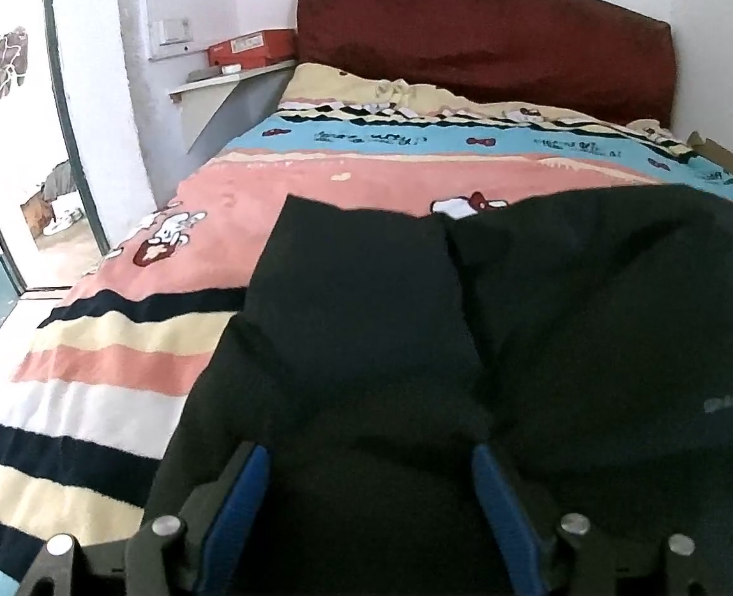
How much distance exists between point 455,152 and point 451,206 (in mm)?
315

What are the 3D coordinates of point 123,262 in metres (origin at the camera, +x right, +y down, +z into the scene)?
(-0.298, -0.052, 0.418)

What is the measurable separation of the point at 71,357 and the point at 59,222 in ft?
7.667

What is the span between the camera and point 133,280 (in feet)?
1.244

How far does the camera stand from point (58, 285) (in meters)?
1.379

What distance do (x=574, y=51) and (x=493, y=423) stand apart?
1513mm

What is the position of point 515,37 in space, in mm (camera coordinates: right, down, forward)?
(508, -932, 1085)

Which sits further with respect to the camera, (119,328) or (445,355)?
(119,328)

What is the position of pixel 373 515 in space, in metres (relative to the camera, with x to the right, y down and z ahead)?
(0.002, 0.063, 0.103)

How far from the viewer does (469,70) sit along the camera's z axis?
3.850 feet

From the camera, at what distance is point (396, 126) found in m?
0.940

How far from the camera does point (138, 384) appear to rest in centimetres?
25.3

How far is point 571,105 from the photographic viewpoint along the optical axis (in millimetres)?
1175

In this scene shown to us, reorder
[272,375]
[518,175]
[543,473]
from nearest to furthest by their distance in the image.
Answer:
[543,473], [272,375], [518,175]

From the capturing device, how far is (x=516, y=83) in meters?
1.172

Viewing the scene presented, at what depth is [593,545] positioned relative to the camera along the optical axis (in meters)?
0.056

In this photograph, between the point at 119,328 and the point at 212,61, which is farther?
the point at 212,61

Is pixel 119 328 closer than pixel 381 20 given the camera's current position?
Yes

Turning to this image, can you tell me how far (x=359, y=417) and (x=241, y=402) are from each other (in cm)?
4.6

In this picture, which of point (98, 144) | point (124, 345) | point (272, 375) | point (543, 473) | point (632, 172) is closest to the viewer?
point (543, 473)

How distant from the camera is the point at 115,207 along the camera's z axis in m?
1.004

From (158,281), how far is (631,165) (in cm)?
103.8

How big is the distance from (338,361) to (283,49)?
139.9 cm
